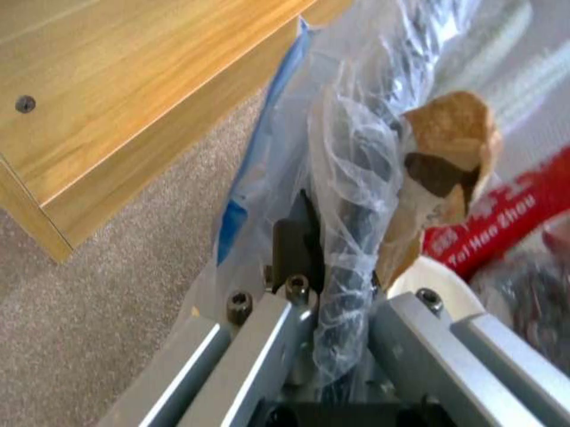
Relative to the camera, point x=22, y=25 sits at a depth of 11.0 in.
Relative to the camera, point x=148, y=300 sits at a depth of 12.8 in.
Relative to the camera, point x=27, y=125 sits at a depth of 9.8 in.
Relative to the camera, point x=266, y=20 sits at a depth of 15.1 in.
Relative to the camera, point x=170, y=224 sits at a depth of 14.1 in.
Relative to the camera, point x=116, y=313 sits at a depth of 12.3 in.
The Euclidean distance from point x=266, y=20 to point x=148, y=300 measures 12.0 in.
